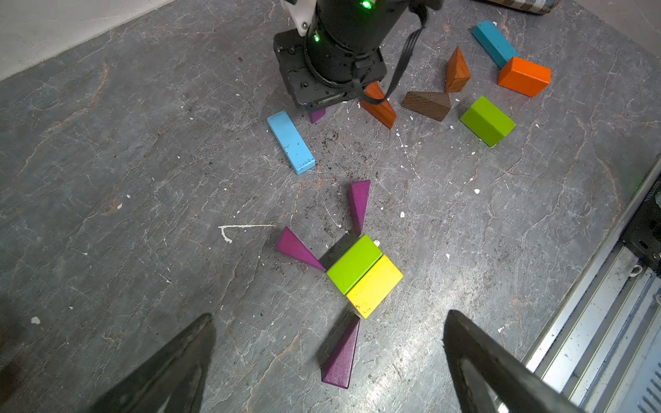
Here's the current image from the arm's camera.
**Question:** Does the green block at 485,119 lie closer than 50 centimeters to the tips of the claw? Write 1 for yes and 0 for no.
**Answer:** 1

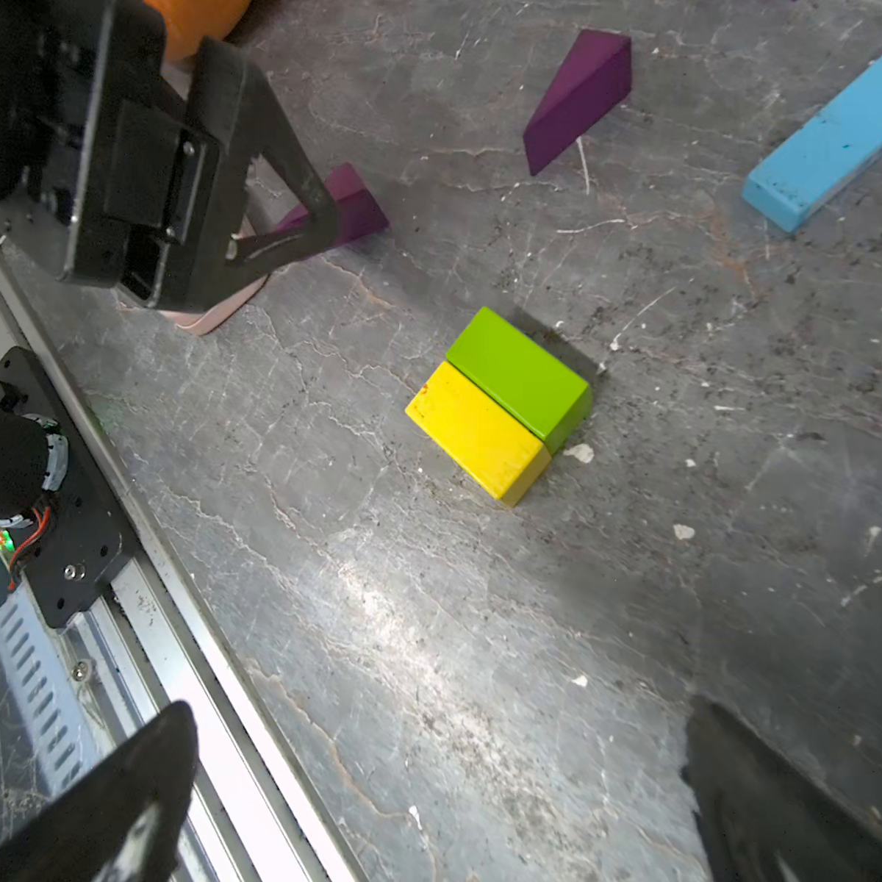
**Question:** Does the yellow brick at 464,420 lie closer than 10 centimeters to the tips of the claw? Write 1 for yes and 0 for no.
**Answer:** 0

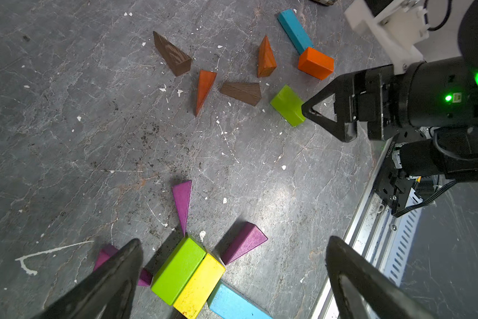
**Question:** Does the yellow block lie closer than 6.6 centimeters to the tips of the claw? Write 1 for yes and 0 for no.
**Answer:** 0

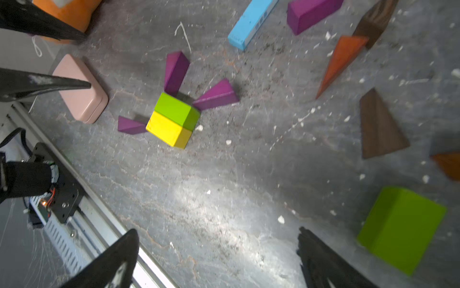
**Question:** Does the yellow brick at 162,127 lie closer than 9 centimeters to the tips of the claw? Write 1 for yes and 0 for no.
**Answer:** 0

